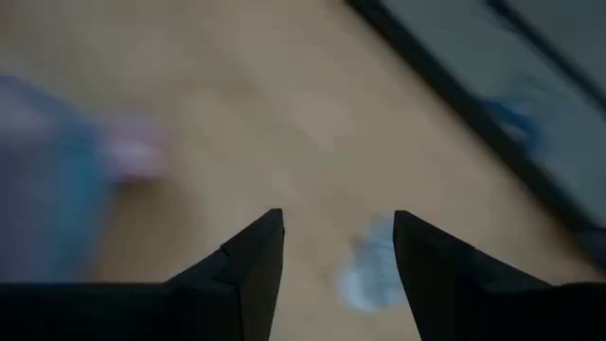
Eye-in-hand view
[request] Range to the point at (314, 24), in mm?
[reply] About 359 mm.
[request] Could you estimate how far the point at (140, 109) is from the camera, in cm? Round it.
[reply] About 34 cm.
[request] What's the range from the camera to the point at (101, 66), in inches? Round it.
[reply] About 14 in.
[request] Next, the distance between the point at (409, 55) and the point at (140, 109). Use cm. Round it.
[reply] About 31 cm.
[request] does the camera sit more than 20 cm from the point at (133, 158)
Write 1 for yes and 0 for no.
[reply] 1
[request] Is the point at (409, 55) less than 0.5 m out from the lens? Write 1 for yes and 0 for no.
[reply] 1
